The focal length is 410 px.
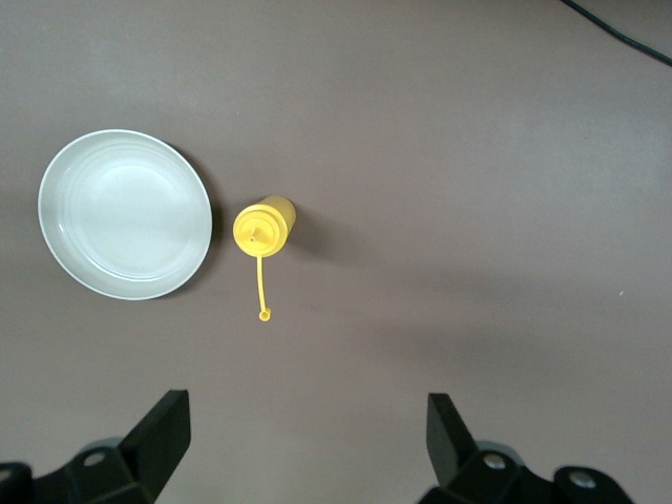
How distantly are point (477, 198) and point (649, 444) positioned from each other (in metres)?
0.443

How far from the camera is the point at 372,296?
1.701 feet

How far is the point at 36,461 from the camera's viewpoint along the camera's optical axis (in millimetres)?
561

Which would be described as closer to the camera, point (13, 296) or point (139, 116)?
point (139, 116)

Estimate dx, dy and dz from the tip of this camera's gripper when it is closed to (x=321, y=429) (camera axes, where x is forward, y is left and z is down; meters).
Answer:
(0.397, 0.013, 0.184)

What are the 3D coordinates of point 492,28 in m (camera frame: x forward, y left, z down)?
(0.454, -0.174, -0.254)

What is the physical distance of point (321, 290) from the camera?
1.691 feet

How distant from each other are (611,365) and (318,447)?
1.368ft

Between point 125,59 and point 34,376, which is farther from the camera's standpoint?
point 34,376

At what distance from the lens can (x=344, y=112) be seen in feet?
1.540

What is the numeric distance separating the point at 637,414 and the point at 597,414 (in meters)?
0.056

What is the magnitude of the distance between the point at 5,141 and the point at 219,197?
0.835ft

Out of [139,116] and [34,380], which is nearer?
[139,116]

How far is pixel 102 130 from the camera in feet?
1.455

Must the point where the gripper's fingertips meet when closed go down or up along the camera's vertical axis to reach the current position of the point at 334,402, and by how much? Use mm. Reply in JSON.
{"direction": "down", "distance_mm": 143}

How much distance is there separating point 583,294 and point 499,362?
14.0cm

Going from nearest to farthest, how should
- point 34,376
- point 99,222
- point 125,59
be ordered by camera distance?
point 125,59
point 99,222
point 34,376

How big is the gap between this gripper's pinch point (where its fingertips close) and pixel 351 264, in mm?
349

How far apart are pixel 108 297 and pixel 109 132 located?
0.674ft

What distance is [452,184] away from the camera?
1.606 ft

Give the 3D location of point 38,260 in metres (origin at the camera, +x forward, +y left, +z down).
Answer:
(0.501, 0.374, 0.009)

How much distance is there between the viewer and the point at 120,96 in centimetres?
46.2

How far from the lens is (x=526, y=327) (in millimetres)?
533

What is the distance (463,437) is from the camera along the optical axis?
0.117 m

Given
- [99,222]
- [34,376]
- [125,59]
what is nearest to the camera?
[125,59]

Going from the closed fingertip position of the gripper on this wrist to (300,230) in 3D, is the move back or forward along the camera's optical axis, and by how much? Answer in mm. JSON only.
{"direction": "forward", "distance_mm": 334}

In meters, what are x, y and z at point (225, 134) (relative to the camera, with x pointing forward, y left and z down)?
(0.473, 0.132, -0.139)
